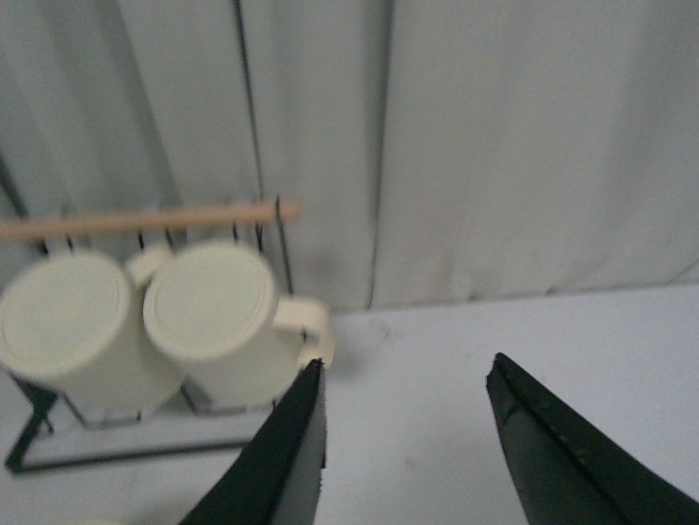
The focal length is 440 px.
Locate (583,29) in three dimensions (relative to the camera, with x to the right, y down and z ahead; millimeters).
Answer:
(157, -157, 295)

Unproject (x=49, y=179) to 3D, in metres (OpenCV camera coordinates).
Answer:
(-0.226, -0.063, 0.331)

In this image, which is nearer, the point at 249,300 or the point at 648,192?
the point at 249,300

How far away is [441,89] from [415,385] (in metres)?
0.242

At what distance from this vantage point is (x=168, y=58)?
274 mm

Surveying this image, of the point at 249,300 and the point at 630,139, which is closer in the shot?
the point at 249,300

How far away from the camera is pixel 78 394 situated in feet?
0.813

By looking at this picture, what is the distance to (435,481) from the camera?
1.029 ft

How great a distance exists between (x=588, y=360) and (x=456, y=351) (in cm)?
12.1

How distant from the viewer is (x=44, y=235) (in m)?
0.284

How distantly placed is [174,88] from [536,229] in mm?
319

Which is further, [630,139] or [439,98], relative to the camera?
[630,139]

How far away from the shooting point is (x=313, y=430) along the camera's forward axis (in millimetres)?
83

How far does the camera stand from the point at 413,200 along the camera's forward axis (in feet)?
1.192

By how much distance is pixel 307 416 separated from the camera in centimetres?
7.9

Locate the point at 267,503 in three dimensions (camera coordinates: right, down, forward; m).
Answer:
(-0.011, 0.033, 0.061)

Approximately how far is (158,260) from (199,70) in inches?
4.84

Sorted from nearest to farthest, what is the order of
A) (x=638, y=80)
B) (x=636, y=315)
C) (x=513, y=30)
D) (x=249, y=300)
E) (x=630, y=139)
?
(x=249, y=300) < (x=513, y=30) < (x=638, y=80) < (x=630, y=139) < (x=636, y=315)

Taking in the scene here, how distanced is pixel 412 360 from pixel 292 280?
0.441ft

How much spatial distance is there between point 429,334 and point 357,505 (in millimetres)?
184

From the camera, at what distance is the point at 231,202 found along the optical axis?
0.328 m

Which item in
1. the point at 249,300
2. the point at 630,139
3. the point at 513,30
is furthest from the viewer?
the point at 630,139

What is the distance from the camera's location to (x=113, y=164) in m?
0.325
